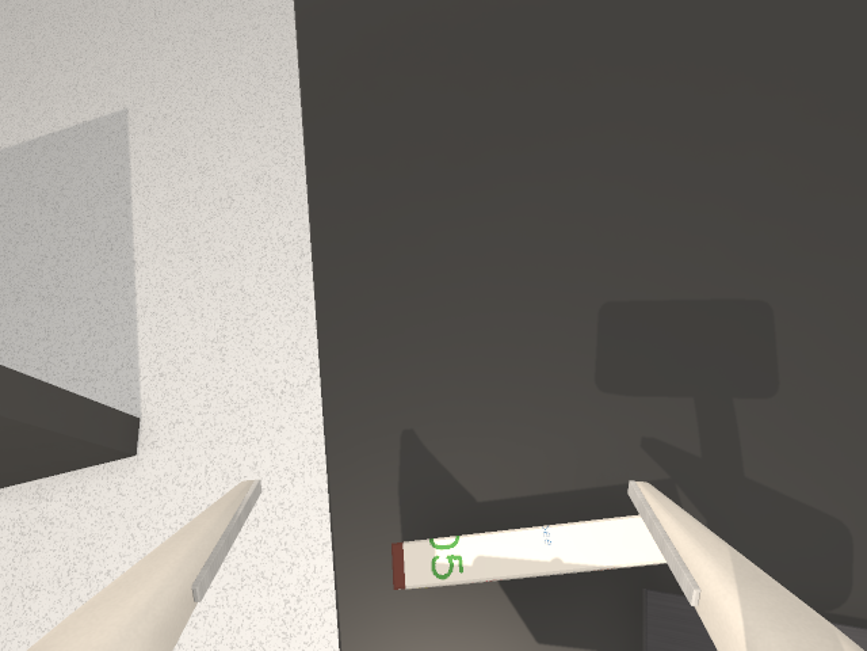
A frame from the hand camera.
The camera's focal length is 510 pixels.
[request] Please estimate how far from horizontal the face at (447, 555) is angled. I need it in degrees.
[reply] 0 degrees
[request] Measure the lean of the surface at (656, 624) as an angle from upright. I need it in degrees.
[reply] 90 degrees
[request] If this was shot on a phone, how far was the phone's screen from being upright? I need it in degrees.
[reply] 61 degrees
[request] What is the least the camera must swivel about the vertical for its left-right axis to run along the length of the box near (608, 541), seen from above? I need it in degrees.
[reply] 5 degrees
